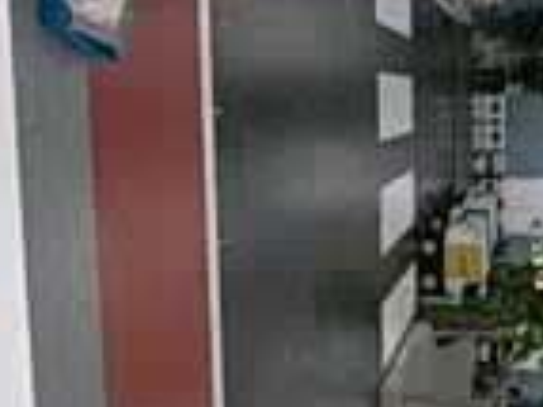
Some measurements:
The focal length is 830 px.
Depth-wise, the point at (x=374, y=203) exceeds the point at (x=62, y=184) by 4.21m.
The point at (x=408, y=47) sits 8.00m from the camera.
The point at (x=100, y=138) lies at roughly 2.31m from the camera.
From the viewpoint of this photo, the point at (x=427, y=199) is 9.42m away.
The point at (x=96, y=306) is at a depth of 2.31m.
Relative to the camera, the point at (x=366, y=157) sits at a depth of 6.11m.
